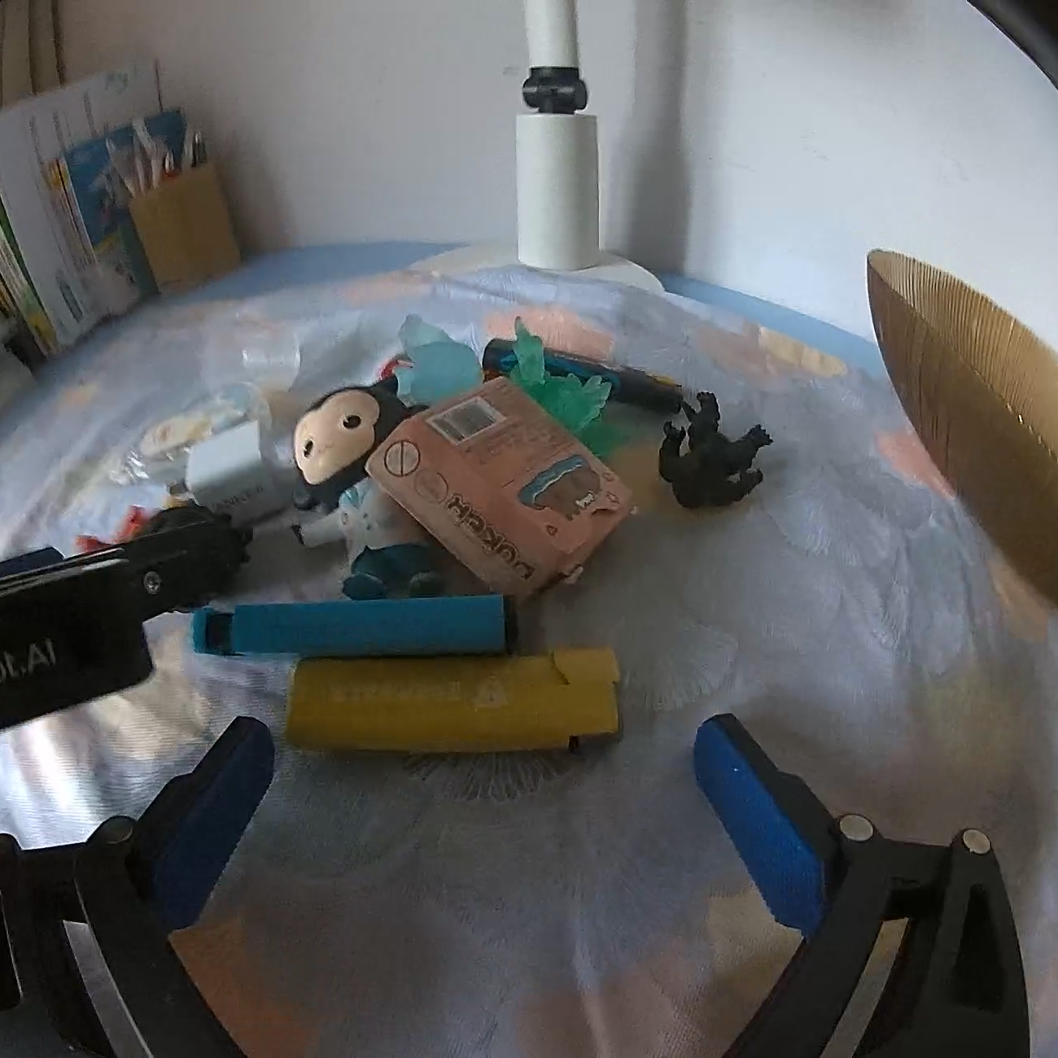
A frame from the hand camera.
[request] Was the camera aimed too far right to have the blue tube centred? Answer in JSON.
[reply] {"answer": "yes"}
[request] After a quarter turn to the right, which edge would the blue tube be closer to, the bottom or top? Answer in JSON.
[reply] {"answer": "top"}
